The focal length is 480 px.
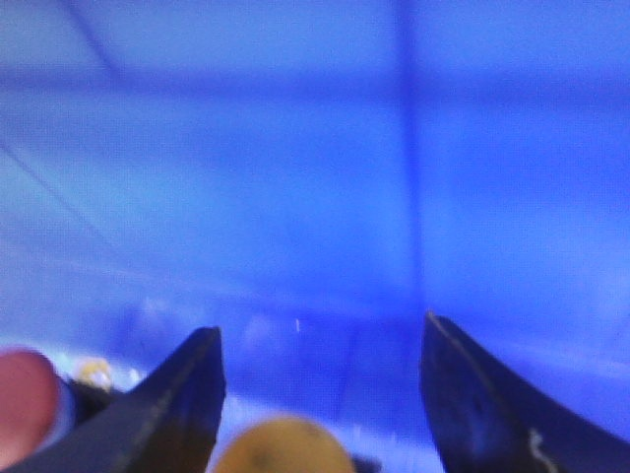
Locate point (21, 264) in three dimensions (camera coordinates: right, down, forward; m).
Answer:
(-0.156, 0.020, 0.255)

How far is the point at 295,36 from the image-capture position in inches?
3.64

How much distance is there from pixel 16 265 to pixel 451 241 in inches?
9.06

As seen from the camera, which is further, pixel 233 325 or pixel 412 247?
pixel 233 325

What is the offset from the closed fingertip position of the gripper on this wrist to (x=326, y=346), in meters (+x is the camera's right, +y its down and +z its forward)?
(0.002, 0.018, 0.084)

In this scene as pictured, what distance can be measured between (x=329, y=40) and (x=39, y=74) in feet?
0.261

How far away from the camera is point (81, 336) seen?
228mm

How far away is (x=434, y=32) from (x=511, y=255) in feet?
0.245

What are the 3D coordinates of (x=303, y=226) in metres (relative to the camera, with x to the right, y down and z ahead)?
(-0.005, 0.000, 0.153)

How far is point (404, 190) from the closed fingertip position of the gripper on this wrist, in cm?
4.7

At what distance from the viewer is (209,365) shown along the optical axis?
11.6 centimetres

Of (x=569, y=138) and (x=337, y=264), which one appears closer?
(x=569, y=138)

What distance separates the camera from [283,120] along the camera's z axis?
11.4cm

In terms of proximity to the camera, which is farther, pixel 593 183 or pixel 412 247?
pixel 412 247

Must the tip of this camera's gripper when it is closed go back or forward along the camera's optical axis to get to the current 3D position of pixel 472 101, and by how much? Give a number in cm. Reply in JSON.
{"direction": "back", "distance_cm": 2.3}

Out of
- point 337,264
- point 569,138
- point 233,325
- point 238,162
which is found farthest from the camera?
point 233,325

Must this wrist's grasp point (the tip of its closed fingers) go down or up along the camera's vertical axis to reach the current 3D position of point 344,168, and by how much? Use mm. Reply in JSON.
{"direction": "up", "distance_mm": 47}

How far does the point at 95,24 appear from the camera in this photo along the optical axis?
10.4 centimetres

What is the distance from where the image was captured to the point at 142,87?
11.7cm

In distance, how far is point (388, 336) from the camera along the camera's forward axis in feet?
0.649

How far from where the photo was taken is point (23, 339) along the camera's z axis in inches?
9.18

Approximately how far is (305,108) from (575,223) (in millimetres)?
70

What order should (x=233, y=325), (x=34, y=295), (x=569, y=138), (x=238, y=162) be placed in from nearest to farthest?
1. (x=569, y=138)
2. (x=238, y=162)
3. (x=233, y=325)
4. (x=34, y=295)

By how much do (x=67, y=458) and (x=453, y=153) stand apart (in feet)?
0.297

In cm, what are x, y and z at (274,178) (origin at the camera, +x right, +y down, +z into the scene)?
(-1.3, -1.3, 13.5)

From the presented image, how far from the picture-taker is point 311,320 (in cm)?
20.8

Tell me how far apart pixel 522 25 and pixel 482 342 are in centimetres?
14.0
